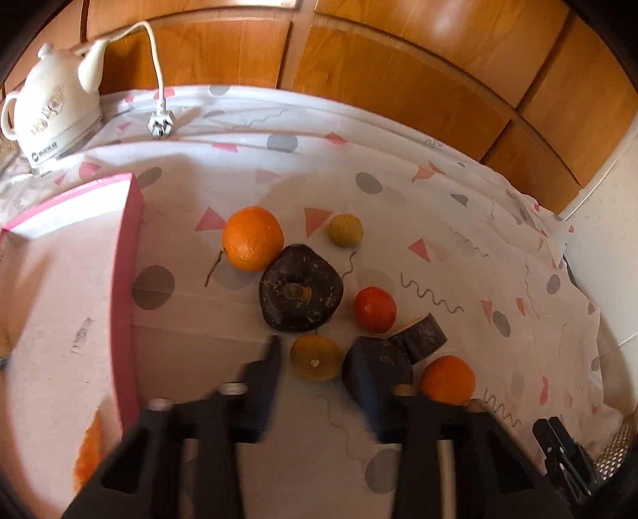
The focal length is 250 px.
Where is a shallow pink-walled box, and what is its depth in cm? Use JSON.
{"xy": [128, 280], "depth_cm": 11.9}
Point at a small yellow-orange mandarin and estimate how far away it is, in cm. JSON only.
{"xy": [315, 357], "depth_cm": 12.0}
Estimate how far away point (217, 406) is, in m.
0.067
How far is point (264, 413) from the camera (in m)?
0.072
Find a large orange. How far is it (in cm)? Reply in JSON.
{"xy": [253, 238], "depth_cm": 13.4}
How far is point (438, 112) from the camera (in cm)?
29.4
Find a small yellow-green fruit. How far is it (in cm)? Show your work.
Location: (345, 230)
Edge pixels: (327, 230), (363, 230)
Size in the image = 363 - 327 = 36 px
Physical size ≈ 2.8 cm
Depth = focal length × physical size / size in the image = 250 × 2.8 / 36 = 19.4 cm
